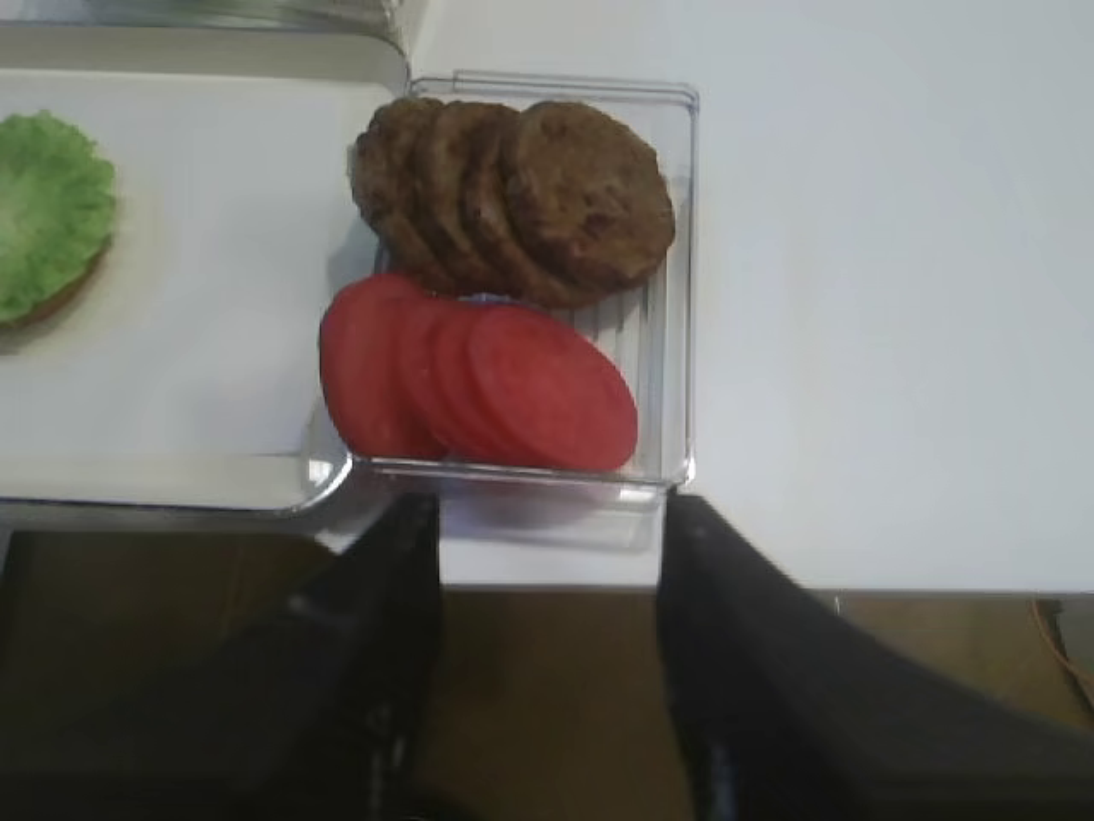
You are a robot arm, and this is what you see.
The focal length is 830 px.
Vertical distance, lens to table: 34.6 centimeters.
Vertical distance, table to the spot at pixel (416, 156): 6.1 centimeters.
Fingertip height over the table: 22.3 centimeters.
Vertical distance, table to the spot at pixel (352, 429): 5.9 centimeters.
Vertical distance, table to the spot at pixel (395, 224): 6.1 centimeters.
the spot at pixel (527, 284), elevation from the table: 4.3 centimeters.
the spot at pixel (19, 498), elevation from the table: 2.4 centimeters.
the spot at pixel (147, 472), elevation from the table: 0.0 centimeters.
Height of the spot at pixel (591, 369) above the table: 2.0 centimeters.
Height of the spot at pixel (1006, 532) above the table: 0.0 centimeters.
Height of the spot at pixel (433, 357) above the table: 5.6 centimeters.
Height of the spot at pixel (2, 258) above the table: 2.1 centimeters.
